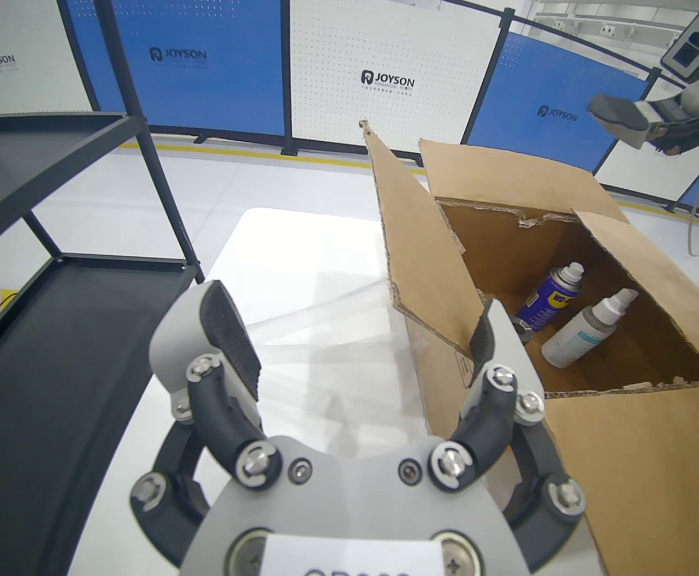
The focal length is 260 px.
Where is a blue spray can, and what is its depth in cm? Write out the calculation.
Pixel: (549, 298)
Endpoints: (539, 285), (565, 306)
Apparent size = √((565 - 539)² + (306 - 285)²) = 33 px
True size ≈ 4.1 cm
Distance from the camera = focal length · true size / apparent size = 260 · 4.1 / 33 = 32.3 cm
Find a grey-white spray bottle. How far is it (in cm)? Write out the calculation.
Pixel: (586, 327)
Endpoints: (580, 311), (603, 340)
Apparent size = √((603 - 580)² + (340 - 311)²) = 37 px
True size ≈ 4.0 cm
Distance from the camera = focal length · true size / apparent size = 260 · 4.0 / 37 = 28.1 cm
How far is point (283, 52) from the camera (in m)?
1.790
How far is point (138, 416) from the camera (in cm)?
25.0
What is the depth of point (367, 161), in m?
2.334
